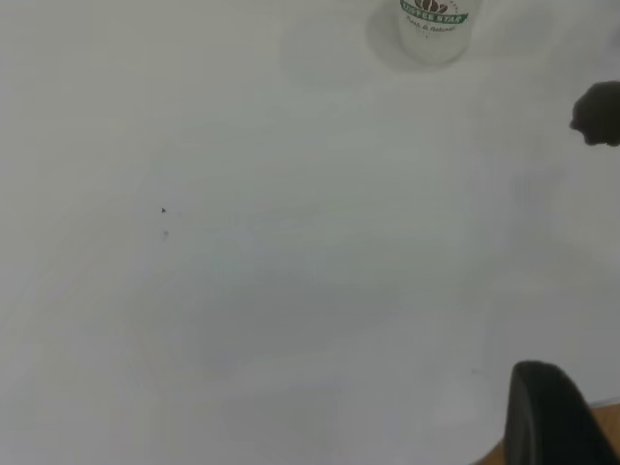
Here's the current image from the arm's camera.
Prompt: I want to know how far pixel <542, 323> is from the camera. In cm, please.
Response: 48.5

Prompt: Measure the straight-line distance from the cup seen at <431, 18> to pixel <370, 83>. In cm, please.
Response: 7.5

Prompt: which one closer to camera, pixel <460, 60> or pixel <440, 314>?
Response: pixel <440, 314>

